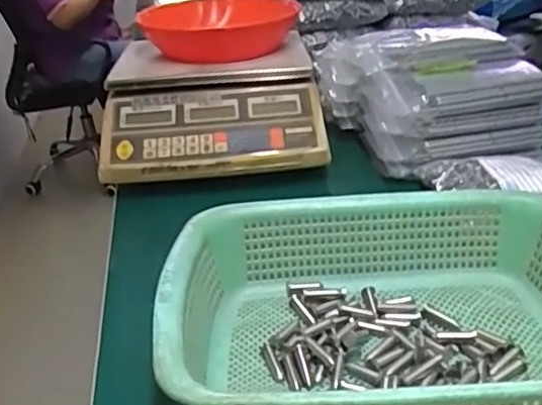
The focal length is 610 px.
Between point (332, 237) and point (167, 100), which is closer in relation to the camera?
point (332, 237)

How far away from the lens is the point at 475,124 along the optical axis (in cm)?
66.5

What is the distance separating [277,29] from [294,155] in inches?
7.19

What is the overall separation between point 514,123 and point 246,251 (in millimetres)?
363

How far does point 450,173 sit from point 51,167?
78.75 inches

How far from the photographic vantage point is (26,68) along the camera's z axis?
1.976 meters

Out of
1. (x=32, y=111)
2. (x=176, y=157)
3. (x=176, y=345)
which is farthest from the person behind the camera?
(x=32, y=111)

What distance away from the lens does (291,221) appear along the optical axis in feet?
1.593

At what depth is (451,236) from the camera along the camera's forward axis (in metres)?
0.490

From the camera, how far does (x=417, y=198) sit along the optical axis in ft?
1.590

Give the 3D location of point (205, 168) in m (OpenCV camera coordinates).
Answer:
(-0.071, -0.037, 0.669)

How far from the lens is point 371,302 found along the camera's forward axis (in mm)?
483

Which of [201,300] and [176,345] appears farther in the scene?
[201,300]

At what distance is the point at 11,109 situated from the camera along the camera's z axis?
2.022m

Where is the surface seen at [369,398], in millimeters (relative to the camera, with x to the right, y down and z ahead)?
(49, 97, 296)

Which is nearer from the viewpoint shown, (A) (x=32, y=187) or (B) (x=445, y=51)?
(B) (x=445, y=51)

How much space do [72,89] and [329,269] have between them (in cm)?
182.4

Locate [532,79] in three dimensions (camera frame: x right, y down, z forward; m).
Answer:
(0.282, -0.133, 0.652)

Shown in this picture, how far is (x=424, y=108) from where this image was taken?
646mm

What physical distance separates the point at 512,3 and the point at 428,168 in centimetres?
79.9

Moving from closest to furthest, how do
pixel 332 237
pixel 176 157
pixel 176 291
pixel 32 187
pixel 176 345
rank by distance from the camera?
pixel 176 345 → pixel 176 291 → pixel 332 237 → pixel 176 157 → pixel 32 187

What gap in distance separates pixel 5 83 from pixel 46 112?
247mm

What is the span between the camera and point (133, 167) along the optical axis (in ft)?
2.162
